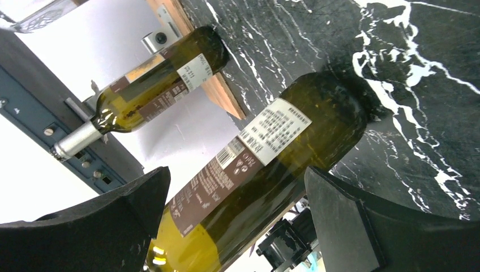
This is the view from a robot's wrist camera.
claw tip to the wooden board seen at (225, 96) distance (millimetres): 401
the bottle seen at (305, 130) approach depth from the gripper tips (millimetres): 35
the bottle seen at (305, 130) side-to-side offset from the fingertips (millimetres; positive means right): 49
